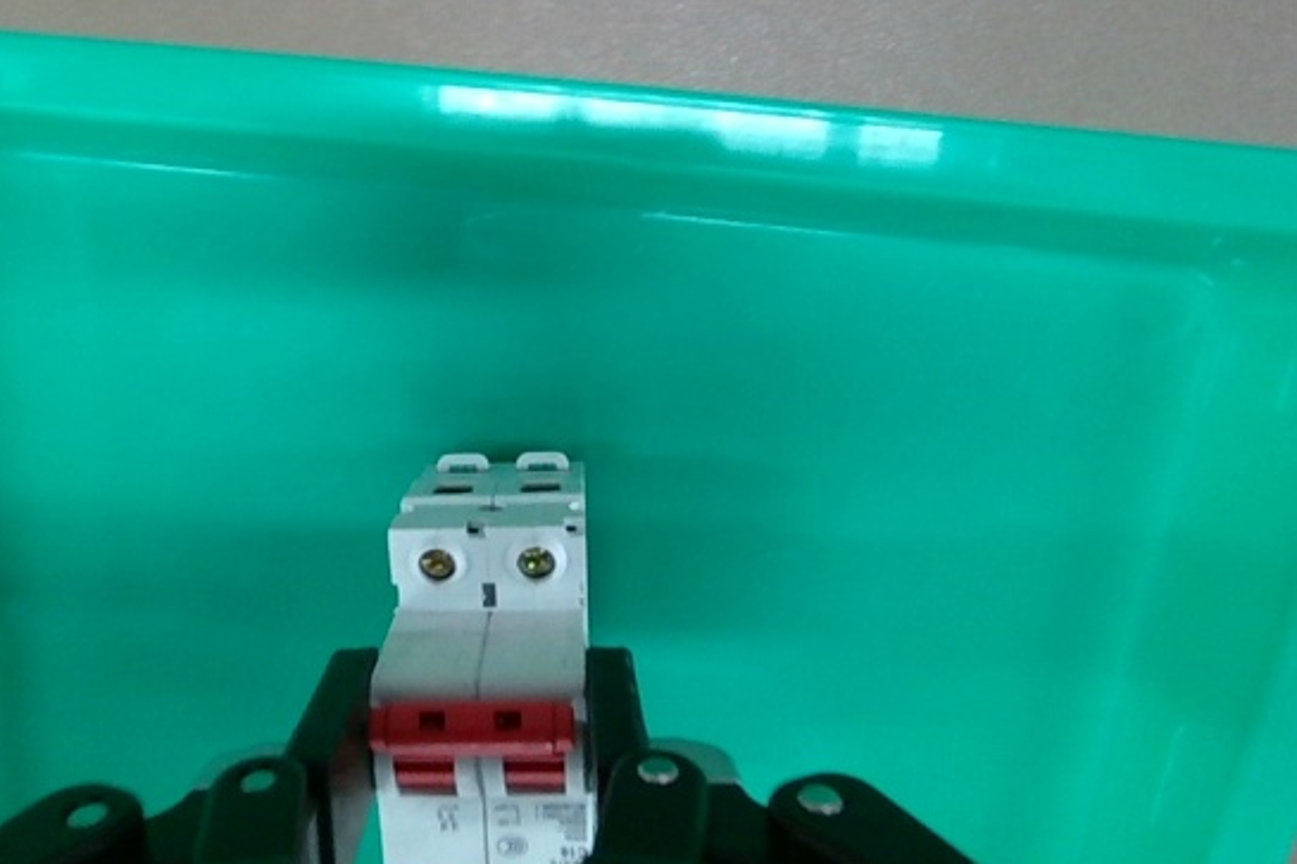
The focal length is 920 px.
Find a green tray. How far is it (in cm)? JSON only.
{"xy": [924, 396], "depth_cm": 20.5}
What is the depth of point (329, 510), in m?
0.22
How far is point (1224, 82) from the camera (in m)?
0.19
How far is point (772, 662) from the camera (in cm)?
22.3
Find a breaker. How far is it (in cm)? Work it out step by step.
Location: (479, 717)
Edge pixels: (372, 686), (584, 678)
Size in pixels = √((584 - 372)² + (686 - 678)²) = 212 px
Actual size ≈ 3.4 cm
Distance from the camera = focal length × actual size / size in pixels = 920 × 3.4 / 212 = 14.8 cm
